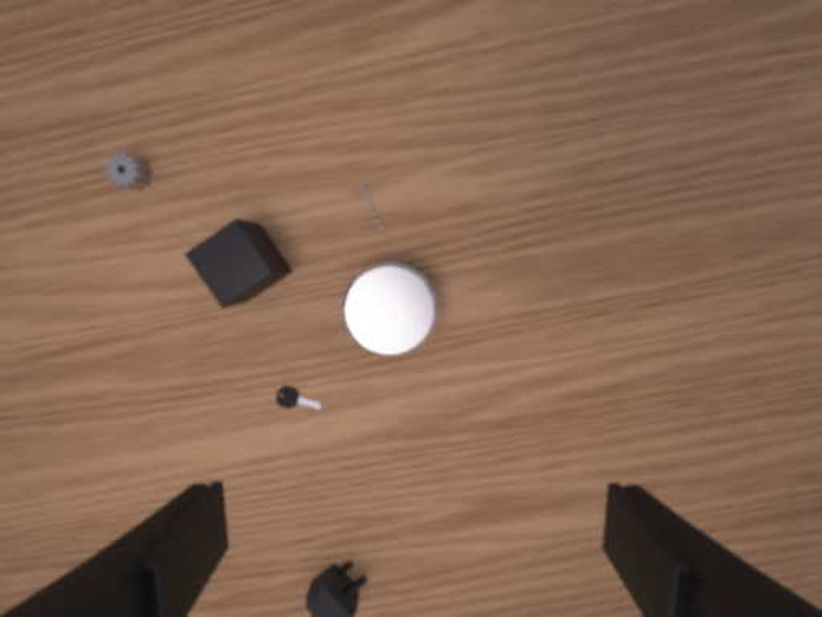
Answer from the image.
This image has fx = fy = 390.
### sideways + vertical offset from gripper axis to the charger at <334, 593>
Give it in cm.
Shift 7.7 centimeters left and 28.3 centimeters down.

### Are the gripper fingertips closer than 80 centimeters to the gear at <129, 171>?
Yep.

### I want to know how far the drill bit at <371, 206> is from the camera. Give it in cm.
Approximately 36.4 centimeters.

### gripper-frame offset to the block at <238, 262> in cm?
The fingertips need to go 14.5 centimeters left, 3.9 centimeters up and 24.9 centimeters forward.

